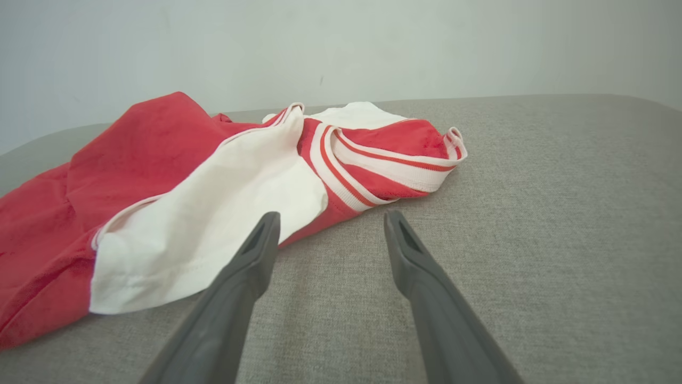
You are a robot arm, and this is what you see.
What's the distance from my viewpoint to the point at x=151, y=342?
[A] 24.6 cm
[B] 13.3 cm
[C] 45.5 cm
[B]
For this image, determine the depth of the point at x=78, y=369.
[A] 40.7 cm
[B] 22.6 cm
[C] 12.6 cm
[C]
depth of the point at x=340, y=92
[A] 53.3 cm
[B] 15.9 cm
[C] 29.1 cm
[A]
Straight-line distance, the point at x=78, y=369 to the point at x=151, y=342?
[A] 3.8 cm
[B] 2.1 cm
[A]
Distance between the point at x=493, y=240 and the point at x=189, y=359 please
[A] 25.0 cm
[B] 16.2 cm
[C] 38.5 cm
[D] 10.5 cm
[B]
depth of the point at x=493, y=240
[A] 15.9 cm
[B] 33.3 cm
[A]
